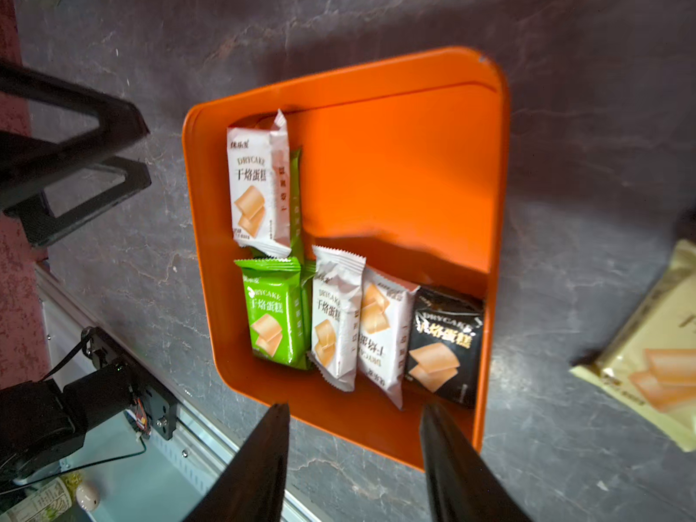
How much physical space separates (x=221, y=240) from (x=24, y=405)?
33.2 cm

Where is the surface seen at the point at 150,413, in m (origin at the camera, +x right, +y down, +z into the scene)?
(-0.281, 0.201, 0.422)

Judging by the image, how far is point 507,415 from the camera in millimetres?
186

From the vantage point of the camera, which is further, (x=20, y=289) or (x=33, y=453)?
(x=20, y=289)

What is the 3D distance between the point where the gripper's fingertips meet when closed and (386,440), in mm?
99

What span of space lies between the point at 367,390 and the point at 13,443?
377 mm

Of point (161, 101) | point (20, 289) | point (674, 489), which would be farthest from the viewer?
point (20, 289)

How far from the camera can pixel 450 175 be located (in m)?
0.170

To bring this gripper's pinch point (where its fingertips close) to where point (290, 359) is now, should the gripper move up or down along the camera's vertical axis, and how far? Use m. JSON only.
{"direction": "down", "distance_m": 0.020}

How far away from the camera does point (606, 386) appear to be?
0.479 feet

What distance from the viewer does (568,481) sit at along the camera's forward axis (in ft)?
0.580

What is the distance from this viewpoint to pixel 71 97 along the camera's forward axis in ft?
0.409

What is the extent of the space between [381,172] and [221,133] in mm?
115

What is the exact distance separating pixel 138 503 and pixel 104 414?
0.281 meters

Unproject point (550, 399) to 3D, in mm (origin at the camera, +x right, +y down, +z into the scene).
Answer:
(119, 76, 172)

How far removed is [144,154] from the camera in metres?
0.316

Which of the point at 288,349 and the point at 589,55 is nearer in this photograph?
the point at 589,55

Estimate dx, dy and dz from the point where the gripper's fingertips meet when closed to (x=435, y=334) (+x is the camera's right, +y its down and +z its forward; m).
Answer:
(0.051, -0.008, 0.081)

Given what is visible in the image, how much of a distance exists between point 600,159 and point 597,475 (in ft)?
0.540

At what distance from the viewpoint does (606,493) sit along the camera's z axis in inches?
6.62

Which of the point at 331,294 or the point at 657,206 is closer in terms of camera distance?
the point at 657,206

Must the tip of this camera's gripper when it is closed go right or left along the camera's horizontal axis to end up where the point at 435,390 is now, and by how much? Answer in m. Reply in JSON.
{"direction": "right", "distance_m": 0.054}

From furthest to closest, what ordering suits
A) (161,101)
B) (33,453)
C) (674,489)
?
(33,453), (161,101), (674,489)

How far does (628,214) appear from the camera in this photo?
137mm

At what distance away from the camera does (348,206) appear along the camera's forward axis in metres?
0.208

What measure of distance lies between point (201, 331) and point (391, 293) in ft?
0.833

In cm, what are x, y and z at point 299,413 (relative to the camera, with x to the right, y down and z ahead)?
(-3.3, 9.6, 20.0)
